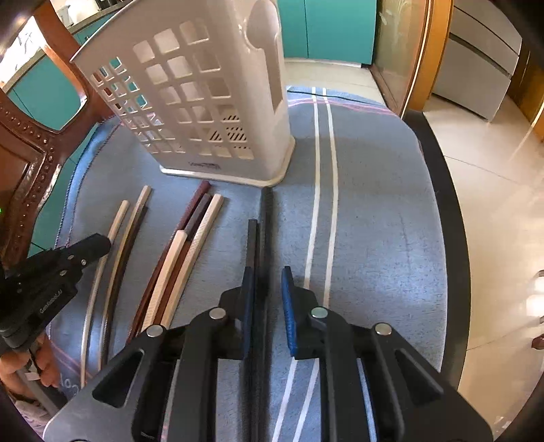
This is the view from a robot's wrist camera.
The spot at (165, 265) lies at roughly 14 cm from the camera.
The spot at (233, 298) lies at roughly 9 cm from the camera.
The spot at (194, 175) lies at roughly 19 cm from the camera.
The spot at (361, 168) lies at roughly 16 cm from the camera.
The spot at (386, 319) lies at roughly 11 cm from the camera.
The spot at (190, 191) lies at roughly 18 cm from the camera.
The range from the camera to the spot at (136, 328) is 13 cm.
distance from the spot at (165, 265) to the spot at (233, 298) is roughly 8 cm
